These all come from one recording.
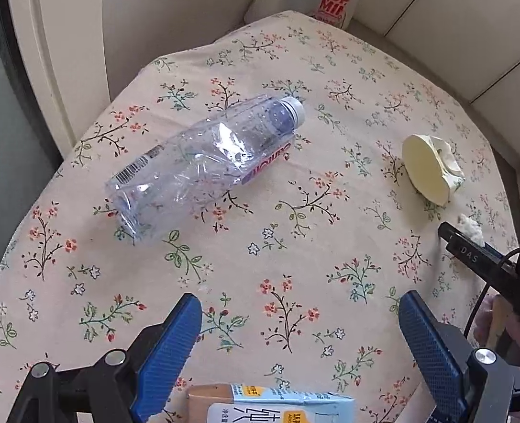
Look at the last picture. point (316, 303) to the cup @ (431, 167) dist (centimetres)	20.0
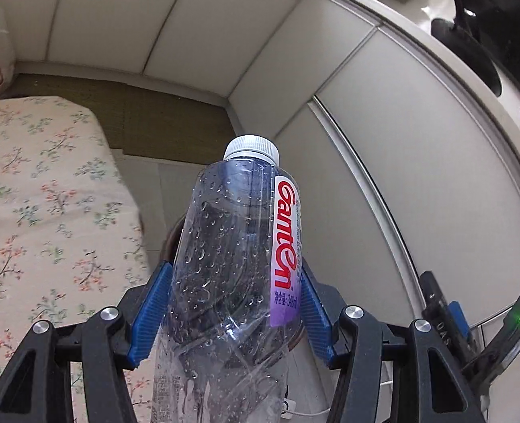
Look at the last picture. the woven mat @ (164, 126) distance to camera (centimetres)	82.3
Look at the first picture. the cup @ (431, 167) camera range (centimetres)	28.8
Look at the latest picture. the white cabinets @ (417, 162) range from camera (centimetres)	45.9
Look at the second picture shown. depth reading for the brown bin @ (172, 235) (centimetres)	31.0
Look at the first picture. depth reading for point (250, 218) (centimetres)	24.6
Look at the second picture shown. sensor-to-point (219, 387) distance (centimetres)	7.3
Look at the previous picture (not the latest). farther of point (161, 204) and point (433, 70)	point (433, 70)
